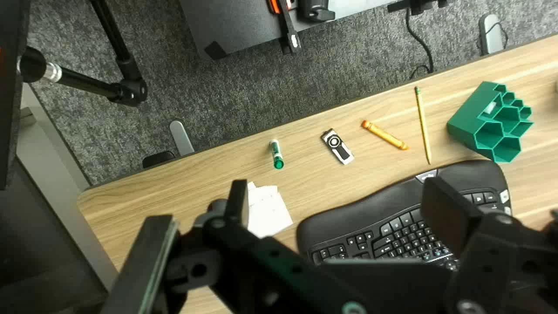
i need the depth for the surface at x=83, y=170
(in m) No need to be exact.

1.4 metres

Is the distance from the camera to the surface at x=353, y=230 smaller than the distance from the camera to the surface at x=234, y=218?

no

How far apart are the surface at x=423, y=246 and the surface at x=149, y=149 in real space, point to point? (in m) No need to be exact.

1.2 metres

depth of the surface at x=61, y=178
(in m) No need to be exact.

1.4 metres

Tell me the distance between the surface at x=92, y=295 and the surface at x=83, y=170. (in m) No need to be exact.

0.6 metres

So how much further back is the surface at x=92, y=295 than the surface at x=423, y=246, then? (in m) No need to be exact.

0.8 metres

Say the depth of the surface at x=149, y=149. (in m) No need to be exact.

1.4 metres

